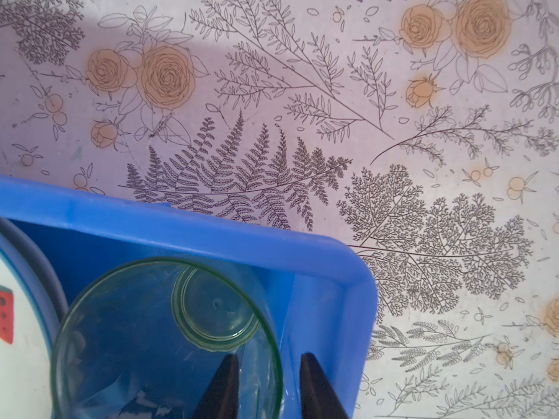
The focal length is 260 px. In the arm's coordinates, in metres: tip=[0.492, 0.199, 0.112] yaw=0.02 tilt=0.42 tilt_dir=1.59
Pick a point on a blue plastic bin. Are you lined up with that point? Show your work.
Blue plastic bin: pixel (133, 236)
Spot straight below the gripper: (266, 290)
Gap right in the image ~ -0.045 m
Gap up in the image ~ 0.046 m
Image right, in the arm's axes = (cos(yaw), sin(yaw)) = (cos(0.02), sin(0.02)) = (1.000, 0.020)
Image up, in the arm's axes = (-sin(yaw), cos(yaw)) = (-0.020, 1.000)
Move = gap right * image right + gap up * image up = -0.045 * (1.000, 0.020) + 0.046 * (-0.020, 1.000) = (-0.046, 0.045) m
New position = tip + move = (0.492, 0.199) + (-0.046, 0.045) = (0.446, 0.244) m
Distance to move = sqrt((-0.046)**2 + 0.045**2) = 0.064 m
Lined up (within 0.02 m)? 0.064 >= 0.02, so no
